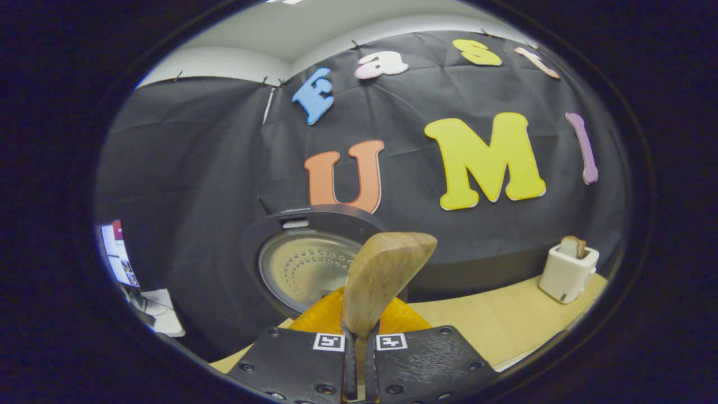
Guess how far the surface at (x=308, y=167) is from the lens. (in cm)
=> 68.4
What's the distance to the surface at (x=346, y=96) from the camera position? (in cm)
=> 60.3
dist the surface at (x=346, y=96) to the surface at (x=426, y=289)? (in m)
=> 0.873
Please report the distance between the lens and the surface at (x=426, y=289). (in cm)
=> 52.9
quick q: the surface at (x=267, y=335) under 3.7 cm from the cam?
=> no
